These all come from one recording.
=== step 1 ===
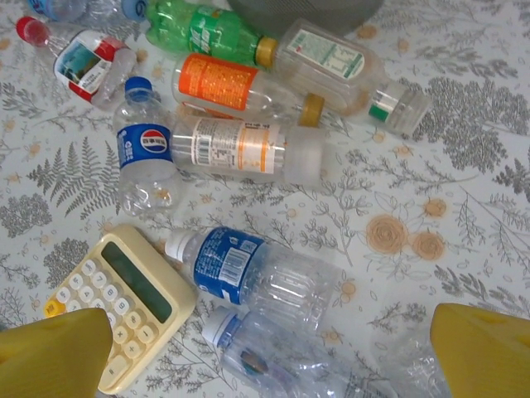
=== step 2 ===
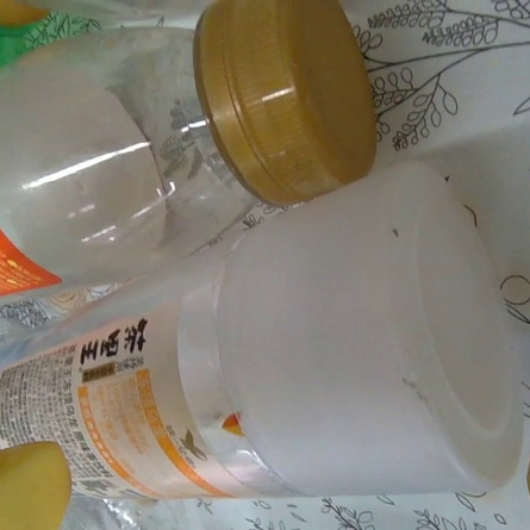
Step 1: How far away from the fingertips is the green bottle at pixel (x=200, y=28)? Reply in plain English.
The gap between the jaw tips and the green bottle at pixel (x=200, y=28) is about 13.4 inches.
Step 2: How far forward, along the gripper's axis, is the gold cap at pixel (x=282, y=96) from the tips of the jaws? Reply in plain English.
The gripper's remaining advance to be level with the gold cap at pixel (x=282, y=96) is 0.3 inches.
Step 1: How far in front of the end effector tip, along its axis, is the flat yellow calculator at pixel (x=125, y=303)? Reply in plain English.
Depth-wise, along the approach, the flat yellow calculator at pixel (x=125, y=303) lies in front of the fingers by 6.9 inches.
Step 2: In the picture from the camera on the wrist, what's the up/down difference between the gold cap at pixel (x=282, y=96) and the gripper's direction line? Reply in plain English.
Relative to where the jaws point in the wrist view, the gold cap at pixel (x=282, y=96) is 2.7 inches up.
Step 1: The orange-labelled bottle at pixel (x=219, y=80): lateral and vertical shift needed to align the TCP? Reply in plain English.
To center the orange-labelled bottle at pixel (x=219, y=80) on the tool axis, the gripper moves 1.8 inches left and 1.6 inches up.
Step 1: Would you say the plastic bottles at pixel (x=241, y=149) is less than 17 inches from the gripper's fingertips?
yep
